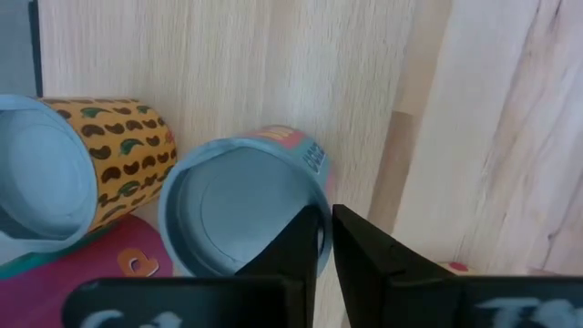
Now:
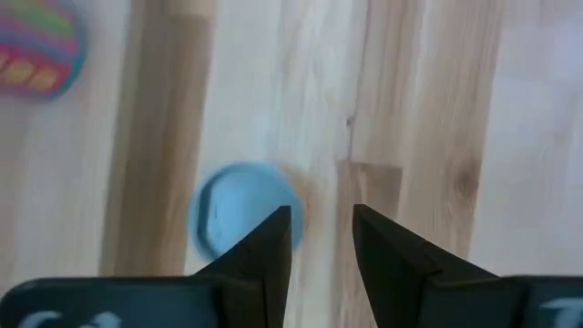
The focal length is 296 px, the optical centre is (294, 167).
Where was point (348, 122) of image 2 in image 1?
[550, 237]
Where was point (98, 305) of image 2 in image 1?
on the gripper
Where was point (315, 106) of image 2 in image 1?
[518, 218]
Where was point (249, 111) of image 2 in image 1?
[447, 216]
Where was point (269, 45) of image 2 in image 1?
[479, 154]
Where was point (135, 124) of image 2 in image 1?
hidden
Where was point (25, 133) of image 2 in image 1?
hidden
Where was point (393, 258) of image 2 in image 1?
on the gripper
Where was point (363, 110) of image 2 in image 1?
[568, 228]
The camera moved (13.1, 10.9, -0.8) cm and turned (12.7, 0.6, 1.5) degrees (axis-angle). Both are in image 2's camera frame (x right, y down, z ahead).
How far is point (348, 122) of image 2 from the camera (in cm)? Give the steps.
Match in image 1: (550, 237)
Lens distortion: small
Without the rotation = (550, 237) rotated by (-12.7, -0.6, -1.5) degrees = (567, 303)
Shift in x = 567 - 348 = 219 px
Pixels from centre = 567 - 294 = 273 px
Depth = (focal length * move right - pixels from centre * move ahead) / shift = (296 * 13.1 - 273 * (-0.8)) / 219 = (3877.6 - (-218.4)) / 219 = 4096 / 219 = 18.7 cm
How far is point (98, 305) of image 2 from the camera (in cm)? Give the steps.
Match in image 1: it moves with the camera, so can't triangulate
Depth ≈ 3.6 cm
